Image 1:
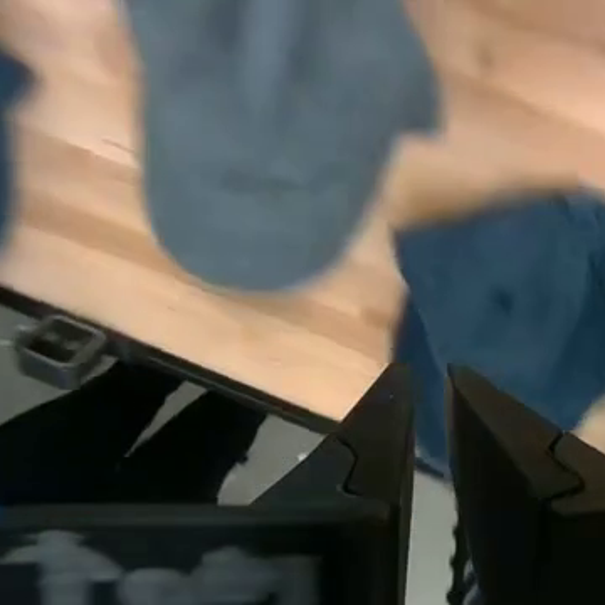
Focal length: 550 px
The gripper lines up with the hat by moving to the right.
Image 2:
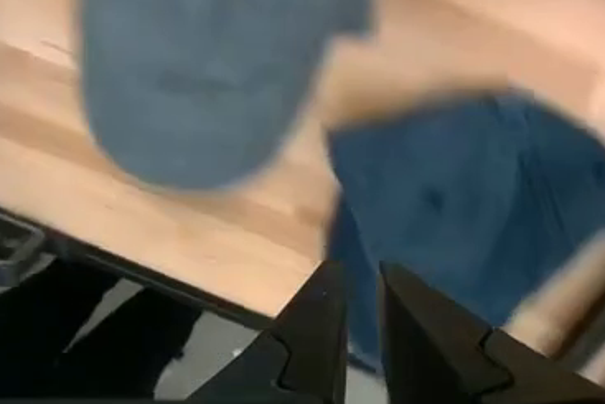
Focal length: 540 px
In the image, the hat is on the right.
